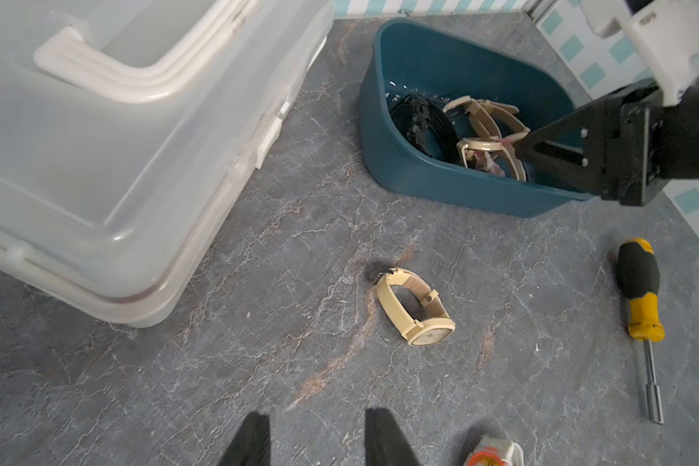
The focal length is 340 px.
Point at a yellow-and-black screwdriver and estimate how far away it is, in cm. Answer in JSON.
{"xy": [638, 272], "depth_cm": 36.4}
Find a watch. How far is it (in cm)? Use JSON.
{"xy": [428, 331], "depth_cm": 24.9}
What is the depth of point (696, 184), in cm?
52.4
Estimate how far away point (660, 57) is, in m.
0.22
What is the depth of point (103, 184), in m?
0.12
